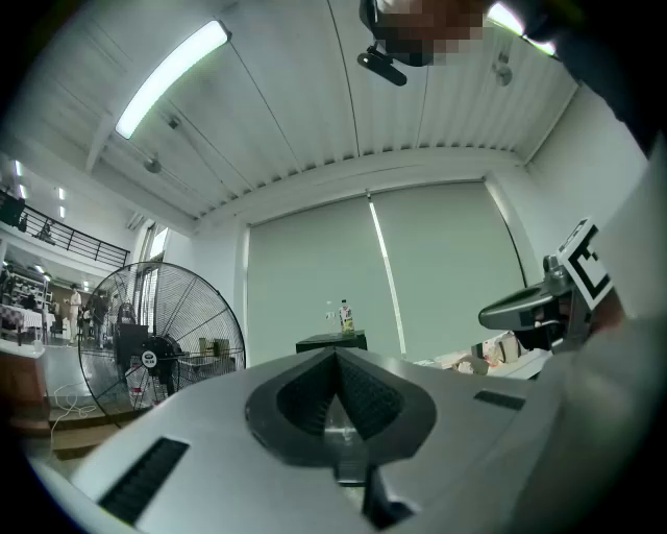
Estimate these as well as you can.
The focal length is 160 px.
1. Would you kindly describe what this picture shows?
A fisheye view from a gripper shows a bright room with a large black fan on the left, pale roller blinds over a wide window, bottles on a dark surface, and another device with a black-and-white marker on the right.
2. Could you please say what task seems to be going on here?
Handling hand-held gripper devices
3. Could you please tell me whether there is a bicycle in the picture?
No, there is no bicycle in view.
4. Between the point at (x=331, y=340) and the spot at pixel (x=304, y=246), what's closest to the camera? Answer in JSON.
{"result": "point at (x=331, y=340)"}
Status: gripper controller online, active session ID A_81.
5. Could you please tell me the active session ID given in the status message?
The active session ID is A_81.
